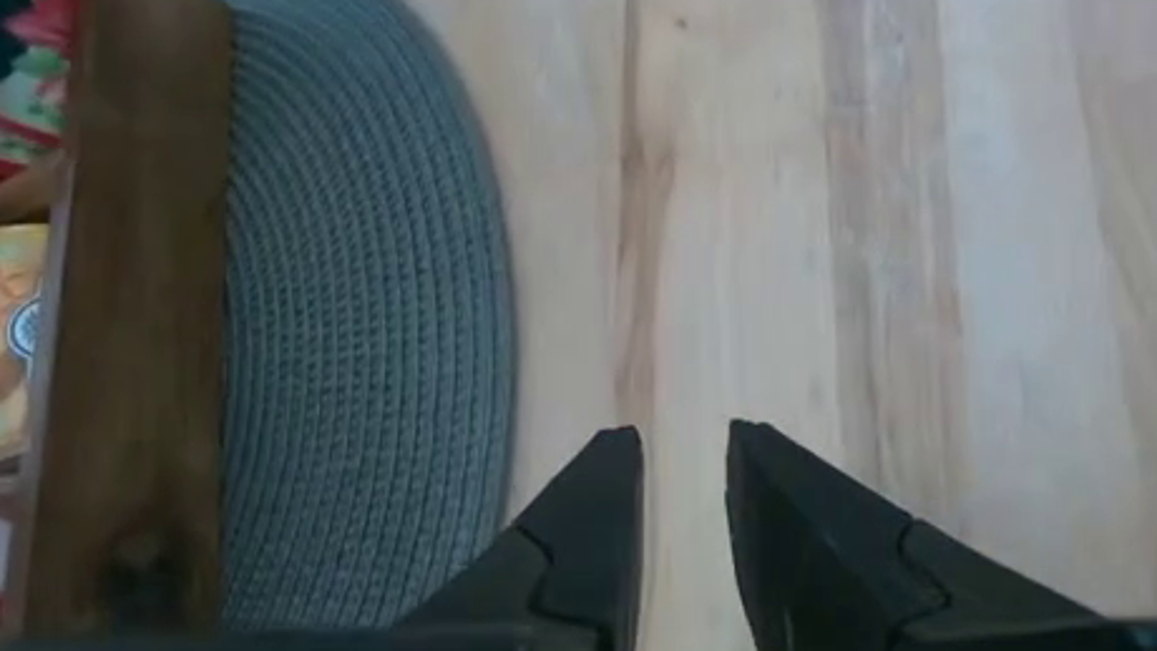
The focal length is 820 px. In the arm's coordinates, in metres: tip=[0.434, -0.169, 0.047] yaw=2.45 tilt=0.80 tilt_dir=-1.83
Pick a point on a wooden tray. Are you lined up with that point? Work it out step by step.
Wooden tray: pixel (116, 541)
Going straight down, the gripper lands at: (762, 491)
Offset right in the picture ≈ -0.150 m
Offset up in the picture ≈ -0.006 m
Picture right, in the arm's axes = (cos(yaw), sin(yaw)) = (cos(2.45), sin(2.45)) = (-0.770, 0.638)
Picture up, in the arm's axes = (-sin(yaw), cos(yaw)) = (-0.638, -0.770)
Move = offset right × picture right + offset up × picture up = -0.150 × (-0.770, 0.638) + (-0.006) × (-0.638, -0.770) = (0.119, -0.091) m
Target = tip + move = (0.434, -0.169) + (0.119, -0.091) = (0.553, -0.260) m
Length of the move = √(0.119² + (-0.091)²) = 0.150 m
Lined up (within 0.02 m)? 0.150 ≥ 0.02, so no
